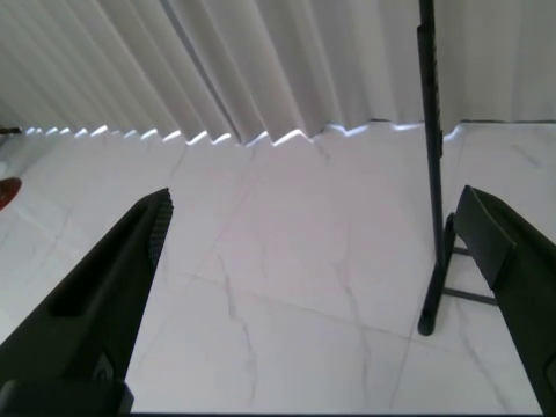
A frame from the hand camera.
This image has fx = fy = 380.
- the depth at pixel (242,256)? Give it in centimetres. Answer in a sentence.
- The depth is 140 cm.
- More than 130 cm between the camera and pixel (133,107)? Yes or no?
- yes
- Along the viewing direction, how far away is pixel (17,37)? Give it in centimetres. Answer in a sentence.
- It's roughly 197 cm from the lens.
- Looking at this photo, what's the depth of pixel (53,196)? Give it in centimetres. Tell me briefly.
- 215 cm, roughly.
